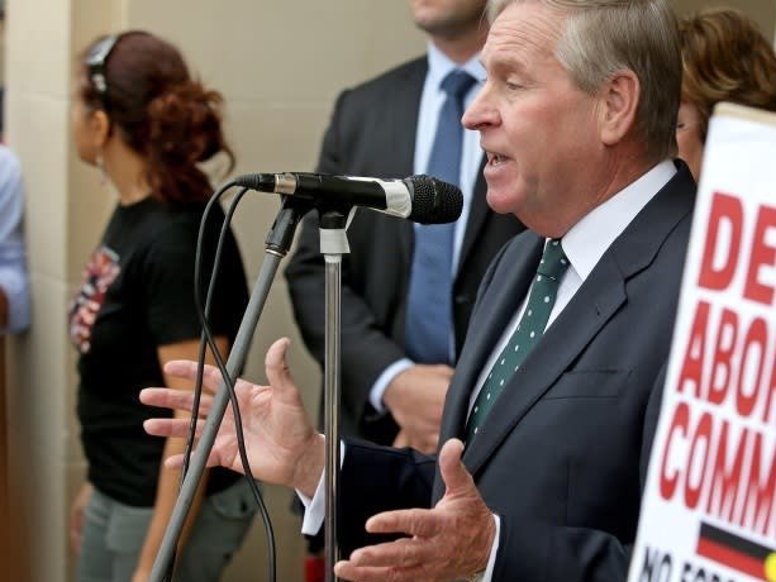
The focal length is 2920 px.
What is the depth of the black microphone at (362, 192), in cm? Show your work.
Opposite edges: (235, 185), (460, 191)
Actual size parallel to the image plane ≈ 29.3 cm
Size in the image = √((460 - 235)² + (191 - 185)²) = 225 px
Depth = focal length × actual size / size in the image = 2920 × 29.3 / 225 = 380.2 cm
